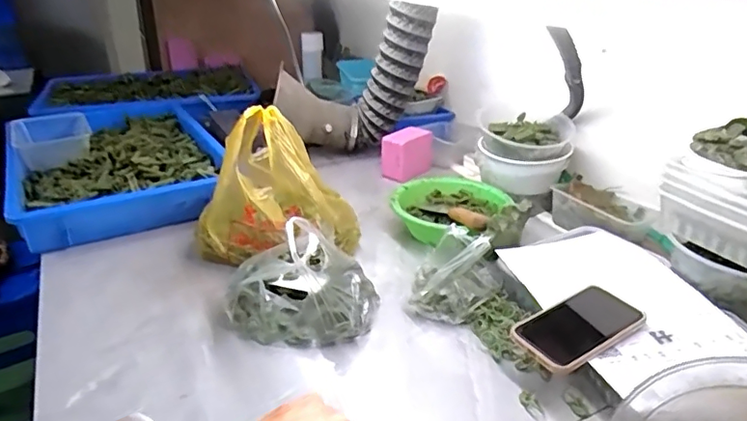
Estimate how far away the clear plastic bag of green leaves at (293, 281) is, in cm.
67.2
